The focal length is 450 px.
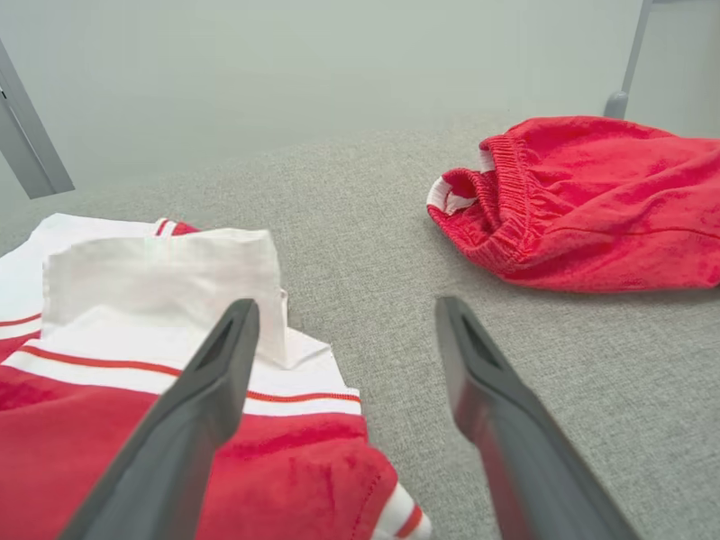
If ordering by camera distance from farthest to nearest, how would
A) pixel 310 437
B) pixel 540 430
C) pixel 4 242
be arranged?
pixel 4 242, pixel 310 437, pixel 540 430

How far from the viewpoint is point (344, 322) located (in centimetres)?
22.8

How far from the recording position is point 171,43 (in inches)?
23.67

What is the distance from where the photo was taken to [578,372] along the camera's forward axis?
20.2cm

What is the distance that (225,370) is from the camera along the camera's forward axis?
0.083 metres

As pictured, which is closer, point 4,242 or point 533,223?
point 533,223

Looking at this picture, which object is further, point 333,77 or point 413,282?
point 333,77

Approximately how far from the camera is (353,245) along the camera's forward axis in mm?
277

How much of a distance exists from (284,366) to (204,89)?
580mm

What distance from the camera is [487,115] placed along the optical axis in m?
0.469

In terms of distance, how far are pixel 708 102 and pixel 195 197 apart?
7.581 feet

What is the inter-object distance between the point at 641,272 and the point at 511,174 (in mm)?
84

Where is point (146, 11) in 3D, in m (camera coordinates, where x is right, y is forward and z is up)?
(-0.285, 0.571, 0.346)

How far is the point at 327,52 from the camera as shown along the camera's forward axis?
2.188 ft

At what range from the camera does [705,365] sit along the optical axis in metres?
0.204

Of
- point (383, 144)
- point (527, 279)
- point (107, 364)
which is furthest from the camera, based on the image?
point (383, 144)

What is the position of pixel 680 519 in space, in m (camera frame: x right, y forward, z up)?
(0.113, 0.158, -0.088)

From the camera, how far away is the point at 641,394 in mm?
193

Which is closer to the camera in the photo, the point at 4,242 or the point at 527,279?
the point at 527,279

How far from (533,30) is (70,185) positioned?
0.784m

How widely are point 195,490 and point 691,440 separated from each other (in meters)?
0.193

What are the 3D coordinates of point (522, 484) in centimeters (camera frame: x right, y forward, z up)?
(2.4, 6.8, -3.2)

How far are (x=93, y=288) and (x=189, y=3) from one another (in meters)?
0.537
